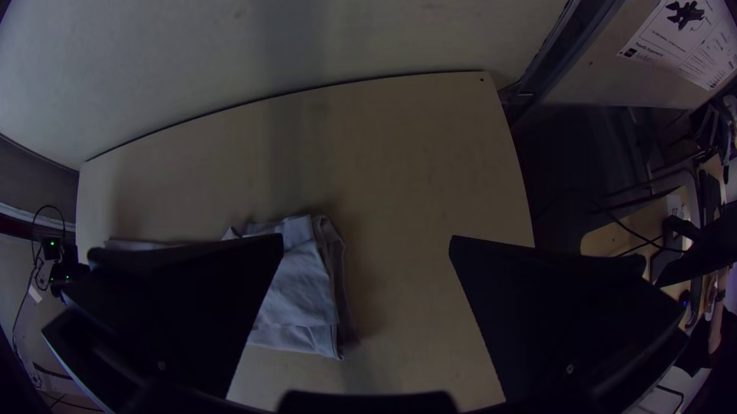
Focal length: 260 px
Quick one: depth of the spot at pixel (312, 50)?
About 36.7 centimeters.
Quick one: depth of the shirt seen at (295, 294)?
About 34.5 centimeters.
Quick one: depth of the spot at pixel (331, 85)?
About 45.5 centimeters.
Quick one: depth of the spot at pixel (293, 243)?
About 35.8 centimeters.
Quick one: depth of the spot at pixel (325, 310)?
About 33.6 centimeters.
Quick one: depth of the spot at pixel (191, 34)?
About 27.6 centimeters.
